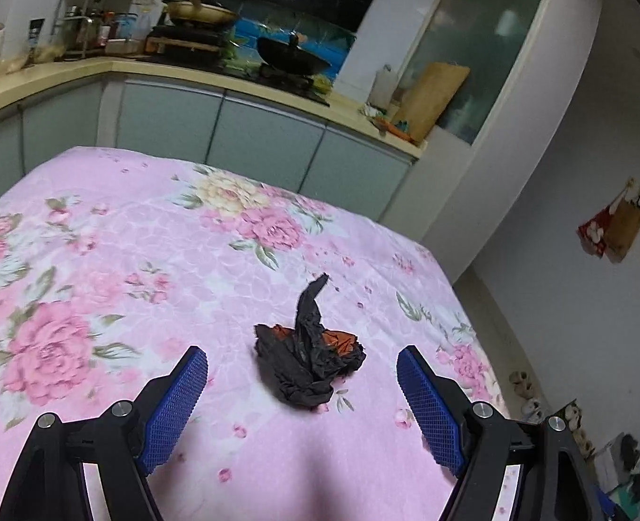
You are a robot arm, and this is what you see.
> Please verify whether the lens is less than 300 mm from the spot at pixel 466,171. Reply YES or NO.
NO
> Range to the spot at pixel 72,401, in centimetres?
11.5 cm
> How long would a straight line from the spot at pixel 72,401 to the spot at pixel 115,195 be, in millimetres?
231 mm
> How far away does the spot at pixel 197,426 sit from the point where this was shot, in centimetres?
14.9 cm
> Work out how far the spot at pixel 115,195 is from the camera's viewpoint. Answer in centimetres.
26.1 cm
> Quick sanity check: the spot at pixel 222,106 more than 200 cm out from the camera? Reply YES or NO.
NO
